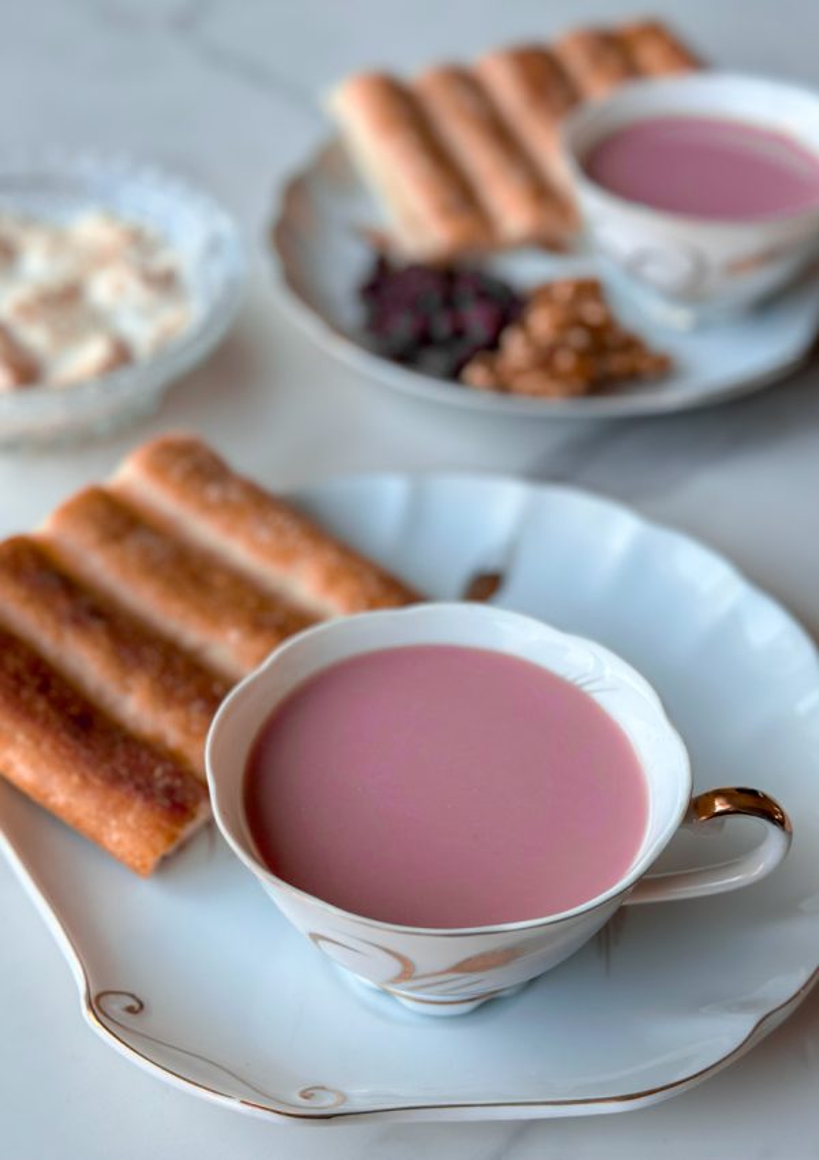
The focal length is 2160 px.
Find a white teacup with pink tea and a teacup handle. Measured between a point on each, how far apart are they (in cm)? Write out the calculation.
White teacup with pink tea: at (462, 796), depth ≈ 43.8 cm
Teacup handle: at (733, 865), depth ≈ 43.4 cm
Difference in the image plane ≈ 5.6 cm
Depth difference = 43.8 - 43.4 = 0.4 cm
Total distance = sqrt(difference in the image plane^2 + depth difference^2) = sqrt(5.6^2 + 0.4^2) = 5.6 cm
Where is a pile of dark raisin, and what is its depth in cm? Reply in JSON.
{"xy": [434, 314], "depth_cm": 63.8}
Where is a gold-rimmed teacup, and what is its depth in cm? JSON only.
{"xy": [511, 943], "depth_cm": 41.0}
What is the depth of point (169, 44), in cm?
84.3
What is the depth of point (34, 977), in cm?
46.4
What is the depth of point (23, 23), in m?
0.855
